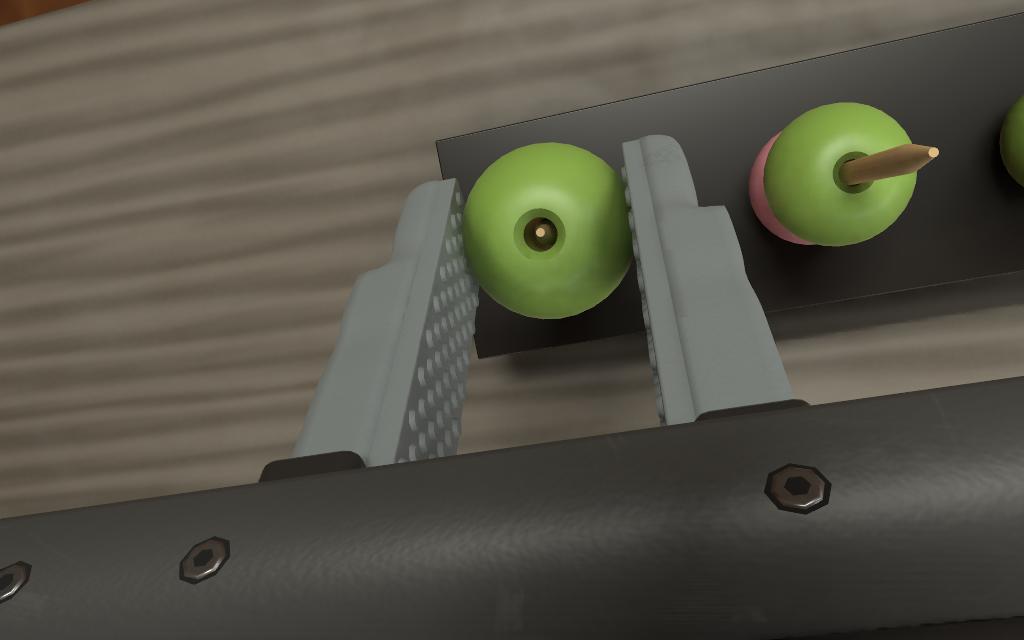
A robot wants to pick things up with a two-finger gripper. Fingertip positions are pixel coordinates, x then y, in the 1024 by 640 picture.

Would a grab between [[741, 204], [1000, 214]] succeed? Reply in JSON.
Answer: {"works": true}

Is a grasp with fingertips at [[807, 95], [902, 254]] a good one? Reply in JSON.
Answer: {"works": true}

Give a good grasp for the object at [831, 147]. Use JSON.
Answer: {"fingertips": [[797, 279], [952, 41]]}

